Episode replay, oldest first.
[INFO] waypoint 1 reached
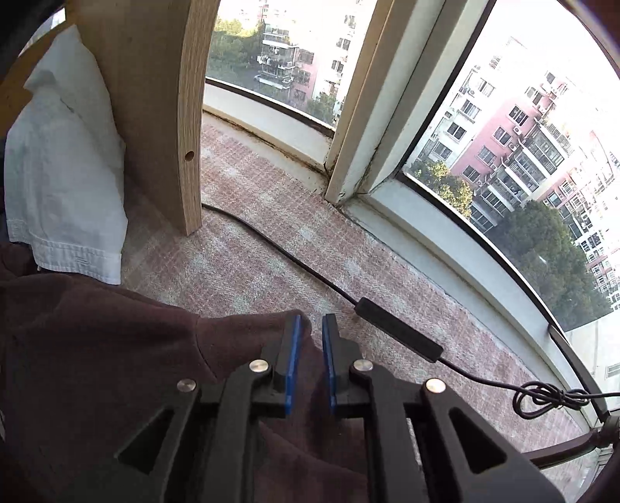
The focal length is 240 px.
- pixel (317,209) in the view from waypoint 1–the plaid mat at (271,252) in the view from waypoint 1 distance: 61 millimeters.
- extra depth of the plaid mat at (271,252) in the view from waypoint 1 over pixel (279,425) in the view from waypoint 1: 59 millimeters.
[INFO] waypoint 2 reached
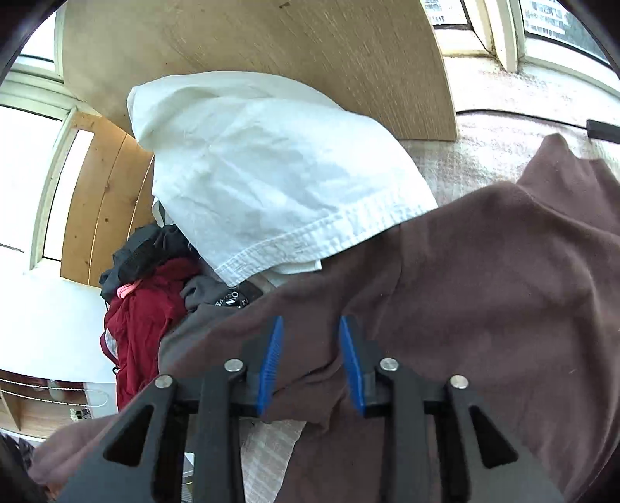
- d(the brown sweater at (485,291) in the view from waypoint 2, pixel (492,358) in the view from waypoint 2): 54 millimeters.
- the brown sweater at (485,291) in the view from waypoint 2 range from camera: 148 millimeters.
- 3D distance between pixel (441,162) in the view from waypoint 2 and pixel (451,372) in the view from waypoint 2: 184 millimeters.
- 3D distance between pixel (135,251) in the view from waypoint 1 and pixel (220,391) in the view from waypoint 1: 173 millimeters.
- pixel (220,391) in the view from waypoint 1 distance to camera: 71 millimeters.
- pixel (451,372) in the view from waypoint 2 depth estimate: 142 millimeters.
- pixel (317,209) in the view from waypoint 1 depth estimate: 221 millimeters.
